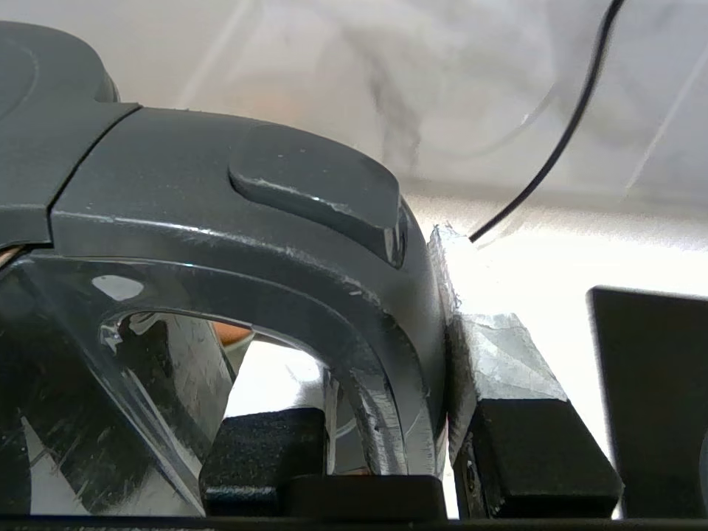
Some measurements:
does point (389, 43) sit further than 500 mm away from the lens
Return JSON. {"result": false}
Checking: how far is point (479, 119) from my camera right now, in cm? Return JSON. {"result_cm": 41.0}
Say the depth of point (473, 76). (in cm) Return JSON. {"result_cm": 38.1}
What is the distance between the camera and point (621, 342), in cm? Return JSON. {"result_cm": 42.4}
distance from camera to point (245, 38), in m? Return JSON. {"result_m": 0.380}
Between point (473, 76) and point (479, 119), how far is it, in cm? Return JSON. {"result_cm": 4.0}
